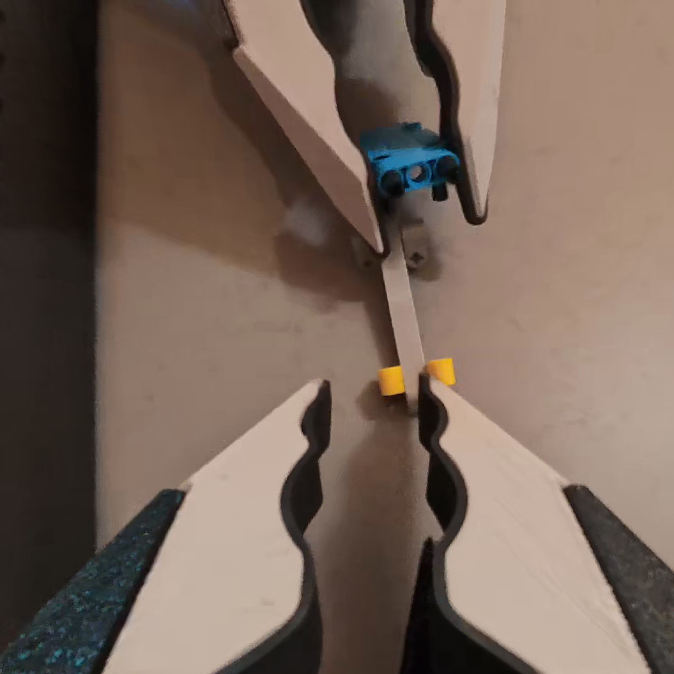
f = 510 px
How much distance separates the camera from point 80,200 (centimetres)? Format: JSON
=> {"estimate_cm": 20.8}
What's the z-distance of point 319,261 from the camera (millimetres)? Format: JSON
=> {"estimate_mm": 194}
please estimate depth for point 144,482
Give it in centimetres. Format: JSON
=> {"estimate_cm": 16.4}
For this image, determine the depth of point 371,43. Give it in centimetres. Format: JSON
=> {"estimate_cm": 23.8}
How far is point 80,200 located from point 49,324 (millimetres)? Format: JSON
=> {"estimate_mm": 54}
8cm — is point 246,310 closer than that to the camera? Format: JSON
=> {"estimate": false}
